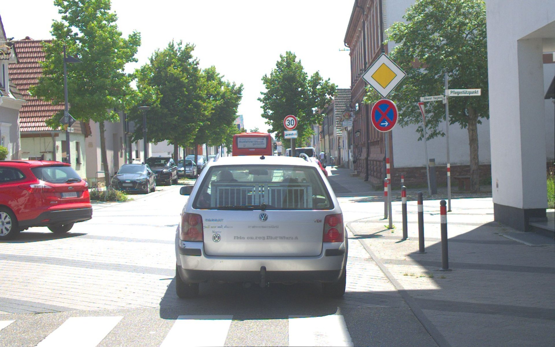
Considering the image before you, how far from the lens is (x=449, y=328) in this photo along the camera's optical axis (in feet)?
27.2

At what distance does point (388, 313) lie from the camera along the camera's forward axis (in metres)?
9.17

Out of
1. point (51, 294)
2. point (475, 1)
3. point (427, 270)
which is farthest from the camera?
point (475, 1)

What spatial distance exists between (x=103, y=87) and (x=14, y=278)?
28801 millimetres

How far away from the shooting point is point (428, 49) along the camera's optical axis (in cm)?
3270

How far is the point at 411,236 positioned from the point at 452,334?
9.67m

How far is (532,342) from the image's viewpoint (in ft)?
24.9

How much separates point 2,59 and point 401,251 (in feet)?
89.3

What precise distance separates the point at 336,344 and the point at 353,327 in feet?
2.33

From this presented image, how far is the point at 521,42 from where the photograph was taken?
16763 millimetres

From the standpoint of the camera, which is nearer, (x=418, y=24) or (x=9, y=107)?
(x=418, y=24)

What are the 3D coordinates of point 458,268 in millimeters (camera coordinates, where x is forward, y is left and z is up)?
(12106, -2233, -1199)

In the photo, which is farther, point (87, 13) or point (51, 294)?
point (87, 13)

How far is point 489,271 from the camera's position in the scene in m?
11.7

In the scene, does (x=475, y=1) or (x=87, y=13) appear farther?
(x=87, y=13)

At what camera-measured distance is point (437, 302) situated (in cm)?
978

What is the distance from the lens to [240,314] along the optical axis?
9208 millimetres

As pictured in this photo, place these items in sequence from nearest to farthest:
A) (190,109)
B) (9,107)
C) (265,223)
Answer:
(265,223) → (9,107) → (190,109)

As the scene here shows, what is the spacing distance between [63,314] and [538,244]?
25.3 ft

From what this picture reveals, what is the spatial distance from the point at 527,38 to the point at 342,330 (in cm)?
925

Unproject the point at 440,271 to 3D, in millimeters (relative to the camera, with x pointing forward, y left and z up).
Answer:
(12045, -2010, -1220)

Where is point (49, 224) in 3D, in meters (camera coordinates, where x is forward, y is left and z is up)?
(18.00, 4.11, -0.99)

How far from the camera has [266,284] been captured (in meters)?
8.97
